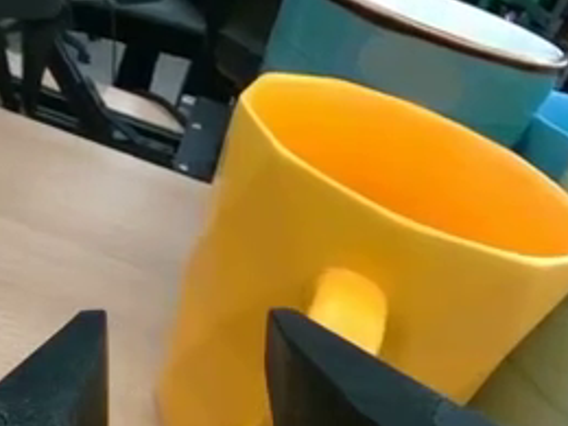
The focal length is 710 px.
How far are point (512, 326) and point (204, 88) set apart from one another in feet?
2.755

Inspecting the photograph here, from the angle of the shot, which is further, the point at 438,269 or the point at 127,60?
the point at 127,60

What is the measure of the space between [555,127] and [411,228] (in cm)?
13.5

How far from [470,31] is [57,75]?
468 mm

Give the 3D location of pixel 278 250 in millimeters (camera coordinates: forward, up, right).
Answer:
(155, -8, -2)

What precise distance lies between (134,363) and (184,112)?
58.9 centimetres

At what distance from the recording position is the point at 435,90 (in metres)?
0.222

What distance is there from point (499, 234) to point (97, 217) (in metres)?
0.157

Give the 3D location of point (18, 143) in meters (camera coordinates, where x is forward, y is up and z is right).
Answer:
(0.308, 0.032, -0.122)

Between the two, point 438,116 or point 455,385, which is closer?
point 455,385

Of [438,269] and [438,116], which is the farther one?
[438,116]

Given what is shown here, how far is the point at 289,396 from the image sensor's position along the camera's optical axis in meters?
0.096

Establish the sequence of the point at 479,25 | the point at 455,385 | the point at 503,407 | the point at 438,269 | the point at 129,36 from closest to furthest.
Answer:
the point at 438,269 → the point at 455,385 → the point at 503,407 → the point at 479,25 → the point at 129,36

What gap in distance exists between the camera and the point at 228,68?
0.642m

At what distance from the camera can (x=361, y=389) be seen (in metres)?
0.080

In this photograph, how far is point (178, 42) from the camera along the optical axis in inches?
37.48

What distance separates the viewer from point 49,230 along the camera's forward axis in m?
0.262

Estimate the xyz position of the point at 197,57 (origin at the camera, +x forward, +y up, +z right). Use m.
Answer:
(0.970, 0.213, -0.121)

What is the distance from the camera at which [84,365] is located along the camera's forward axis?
8.0cm

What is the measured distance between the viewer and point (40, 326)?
216 mm

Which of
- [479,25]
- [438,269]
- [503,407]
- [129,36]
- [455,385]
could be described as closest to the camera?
[438,269]

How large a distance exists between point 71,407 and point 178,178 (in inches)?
10.90

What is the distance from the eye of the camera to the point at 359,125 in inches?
8.47
